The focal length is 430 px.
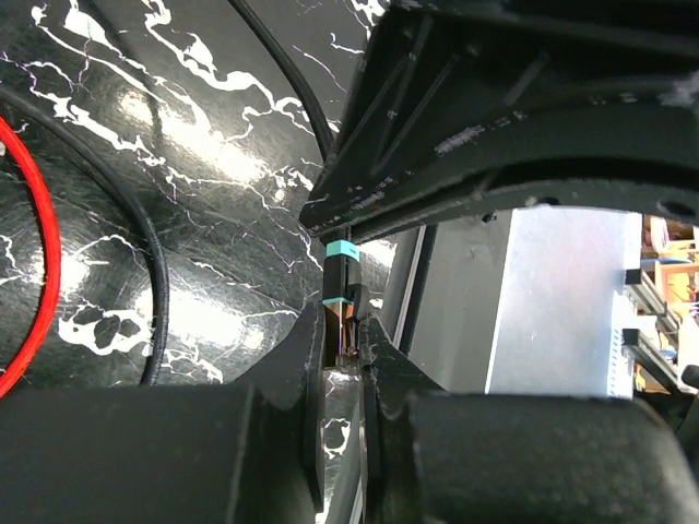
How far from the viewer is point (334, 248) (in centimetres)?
14.5

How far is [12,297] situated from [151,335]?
64 mm

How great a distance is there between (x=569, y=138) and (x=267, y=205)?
0.718ft

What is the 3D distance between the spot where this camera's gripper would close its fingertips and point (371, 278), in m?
0.196

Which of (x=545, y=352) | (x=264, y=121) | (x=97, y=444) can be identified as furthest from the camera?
(x=545, y=352)

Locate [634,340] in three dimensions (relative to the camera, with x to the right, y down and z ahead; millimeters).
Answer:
(476, 125, 709)

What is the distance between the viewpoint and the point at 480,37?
10.9 cm

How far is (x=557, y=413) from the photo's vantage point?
0.033 metres

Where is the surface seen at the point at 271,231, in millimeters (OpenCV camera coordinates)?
(-53, -23, 286)

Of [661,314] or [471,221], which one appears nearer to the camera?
[471,221]

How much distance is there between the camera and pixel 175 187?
24.5 cm

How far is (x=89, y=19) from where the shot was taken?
8.75 inches

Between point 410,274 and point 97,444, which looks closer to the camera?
point 97,444

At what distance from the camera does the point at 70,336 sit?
0.206 m

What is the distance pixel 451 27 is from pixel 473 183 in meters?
0.043

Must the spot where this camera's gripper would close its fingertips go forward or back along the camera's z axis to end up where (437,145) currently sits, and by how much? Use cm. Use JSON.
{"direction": "back", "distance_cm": 3.6}

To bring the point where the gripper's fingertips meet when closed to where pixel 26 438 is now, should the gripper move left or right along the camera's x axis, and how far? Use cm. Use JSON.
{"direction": "left", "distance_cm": 2.2}

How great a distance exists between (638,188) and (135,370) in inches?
9.15

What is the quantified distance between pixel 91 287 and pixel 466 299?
12.76 inches

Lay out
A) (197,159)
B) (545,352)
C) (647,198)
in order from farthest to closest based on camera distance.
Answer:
(545,352) > (197,159) > (647,198)

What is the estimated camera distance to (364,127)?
14.5cm

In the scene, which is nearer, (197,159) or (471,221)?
(197,159)

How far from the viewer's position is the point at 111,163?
0.224 m

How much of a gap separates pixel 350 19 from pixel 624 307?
675 mm

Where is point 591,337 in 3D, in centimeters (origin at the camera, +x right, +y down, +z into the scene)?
(36.0, 10.8, 63.2)

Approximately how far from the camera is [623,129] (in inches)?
3.24

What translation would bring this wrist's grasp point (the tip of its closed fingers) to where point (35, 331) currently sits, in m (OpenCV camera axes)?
(-0.140, 0.010, 0.040)
